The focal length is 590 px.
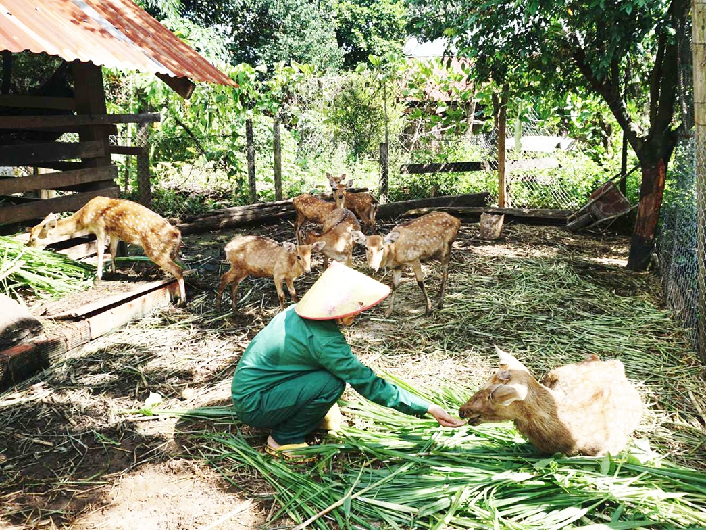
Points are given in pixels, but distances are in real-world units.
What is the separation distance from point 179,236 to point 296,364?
395 centimetres

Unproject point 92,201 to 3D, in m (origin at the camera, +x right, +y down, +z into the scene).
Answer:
(-3.24, -0.79, 7.42)

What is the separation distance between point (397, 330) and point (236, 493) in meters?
2.93

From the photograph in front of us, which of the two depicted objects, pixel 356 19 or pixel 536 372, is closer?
pixel 536 372

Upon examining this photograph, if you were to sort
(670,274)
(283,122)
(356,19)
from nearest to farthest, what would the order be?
(670,274) → (283,122) → (356,19)

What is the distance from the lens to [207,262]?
8424 millimetres

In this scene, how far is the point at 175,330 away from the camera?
20.6 feet

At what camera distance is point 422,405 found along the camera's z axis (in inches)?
141

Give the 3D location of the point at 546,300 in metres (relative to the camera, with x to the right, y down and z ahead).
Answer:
(2.28, 0.42, 6.85)

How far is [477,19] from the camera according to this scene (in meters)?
7.46

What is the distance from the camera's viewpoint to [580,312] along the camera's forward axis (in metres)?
6.43

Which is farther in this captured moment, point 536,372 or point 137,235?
point 137,235

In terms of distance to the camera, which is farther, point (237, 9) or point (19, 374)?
point (237, 9)

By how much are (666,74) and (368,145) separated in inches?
342

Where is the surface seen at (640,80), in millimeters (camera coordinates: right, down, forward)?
(4630, -2968, 9337)

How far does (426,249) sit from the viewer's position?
6963 millimetres

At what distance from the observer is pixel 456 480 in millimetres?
3431

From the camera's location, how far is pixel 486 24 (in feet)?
24.3

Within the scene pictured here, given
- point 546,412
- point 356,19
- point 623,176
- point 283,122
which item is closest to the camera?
point 546,412

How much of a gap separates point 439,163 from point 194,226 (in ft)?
17.6

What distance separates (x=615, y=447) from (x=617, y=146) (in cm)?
1072

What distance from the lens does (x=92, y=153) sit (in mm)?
7939

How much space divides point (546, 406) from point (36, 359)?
435 centimetres
